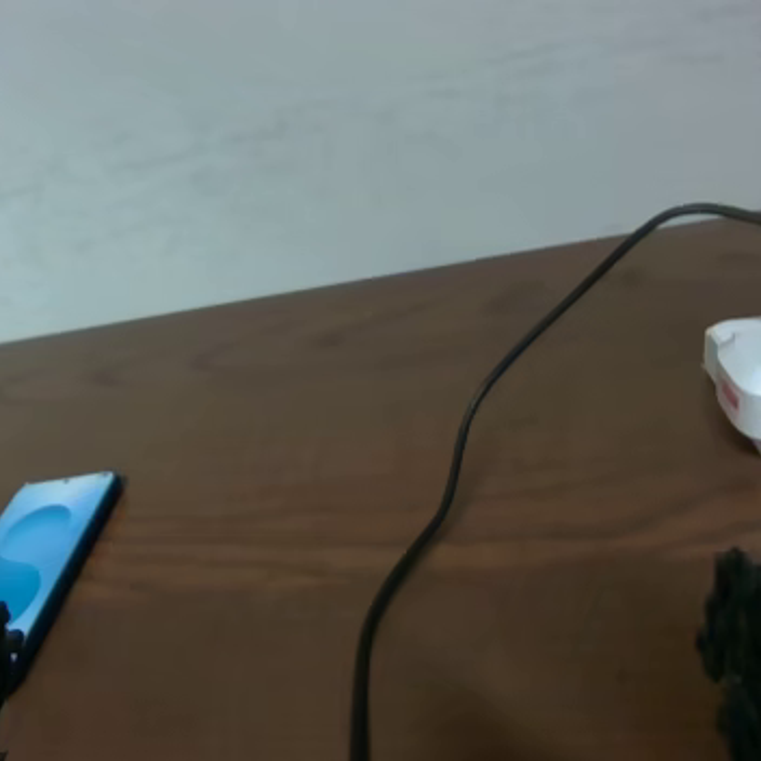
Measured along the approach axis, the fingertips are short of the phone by 0.232 m.
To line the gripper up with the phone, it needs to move 0.170 m to the left.
